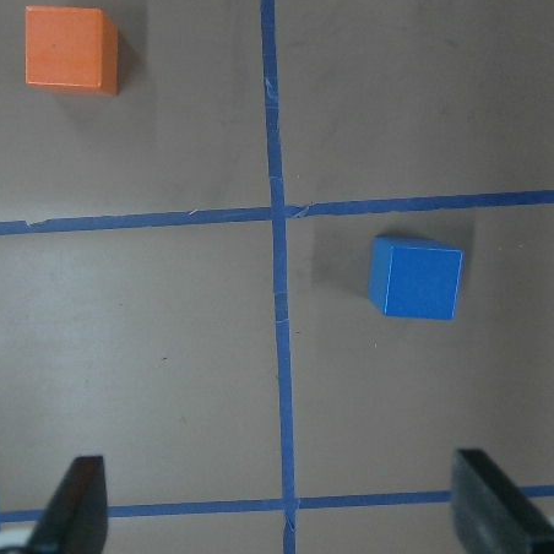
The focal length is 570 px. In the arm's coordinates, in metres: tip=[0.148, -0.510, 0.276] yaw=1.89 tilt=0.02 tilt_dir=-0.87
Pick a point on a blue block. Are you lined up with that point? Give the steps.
Blue block: at (414, 277)
Spot straight below the gripper: (256, 299)
Offset right in the picture ≈ 0.106 m
Offset up in the picture ≈ 0.023 m
Picture right, in the arm's axes = (cos(yaw), sin(yaw)) = (cos(1.89), sin(1.89)) = (-0.314, 0.949)
Picture up, in the arm's axes = (-sin(yaw), cos(yaw)) = (-0.949, -0.314)
Move = offset right × picture right + offset up × picture up = 0.106 × (-0.314, 0.949) + 0.023 × (-0.949, -0.314) = (-0.055, 0.093) m
Target = tip + move = (0.148, -0.510) + (-0.055, 0.093) = (0.093, -0.417) m
Distance to move = √((-0.055)² + 0.093²) = 0.108 m
Lined up (within 0.02 m)? 0.108 ≥ 0.02, so no
